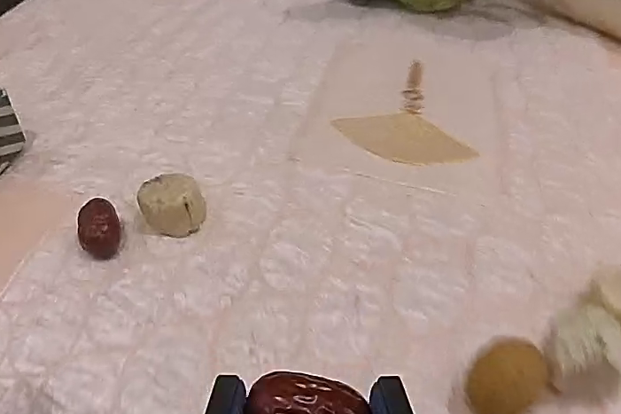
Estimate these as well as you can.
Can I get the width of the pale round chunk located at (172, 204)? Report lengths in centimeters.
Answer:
2.6 cm
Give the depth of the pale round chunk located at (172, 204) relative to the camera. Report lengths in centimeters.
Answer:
22.2 cm
